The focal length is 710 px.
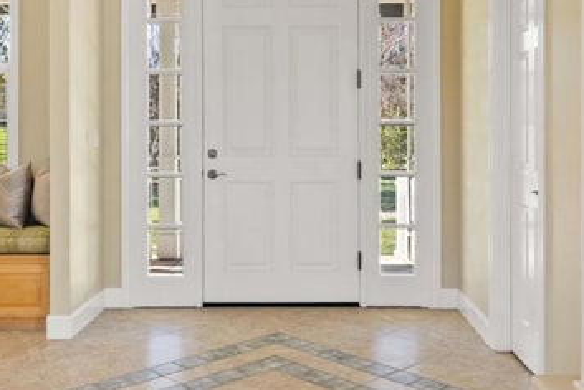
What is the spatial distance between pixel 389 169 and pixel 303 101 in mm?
731

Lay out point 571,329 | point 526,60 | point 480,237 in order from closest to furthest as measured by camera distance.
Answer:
point 571,329, point 526,60, point 480,237

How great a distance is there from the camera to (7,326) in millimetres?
4218

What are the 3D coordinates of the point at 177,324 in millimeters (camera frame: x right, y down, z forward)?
(-697, 785, 4332)

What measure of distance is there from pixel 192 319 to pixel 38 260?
1.01 meters

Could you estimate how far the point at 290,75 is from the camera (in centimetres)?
462

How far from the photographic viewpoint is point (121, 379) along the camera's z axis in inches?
134

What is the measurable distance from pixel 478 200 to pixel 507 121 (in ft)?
1.99

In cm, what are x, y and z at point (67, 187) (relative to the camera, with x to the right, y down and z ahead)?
(-130, -4, 401)

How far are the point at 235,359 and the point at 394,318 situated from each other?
125cm

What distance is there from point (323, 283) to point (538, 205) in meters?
1.79

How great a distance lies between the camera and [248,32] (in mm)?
4591

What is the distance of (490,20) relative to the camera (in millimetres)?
3825

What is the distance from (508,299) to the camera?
3889 mm

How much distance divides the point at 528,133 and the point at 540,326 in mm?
937

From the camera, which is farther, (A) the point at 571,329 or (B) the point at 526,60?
(B) the point at 526,60

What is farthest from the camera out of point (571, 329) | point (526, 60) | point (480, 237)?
point (480, 237)

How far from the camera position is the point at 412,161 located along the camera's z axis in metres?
4.74

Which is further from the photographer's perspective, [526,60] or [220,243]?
[220,243]

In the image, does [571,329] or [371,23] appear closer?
[571,329]

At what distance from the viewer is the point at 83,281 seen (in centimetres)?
429

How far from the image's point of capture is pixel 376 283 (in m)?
4.79

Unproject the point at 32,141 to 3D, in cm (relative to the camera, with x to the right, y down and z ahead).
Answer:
(-174, -36, 462)
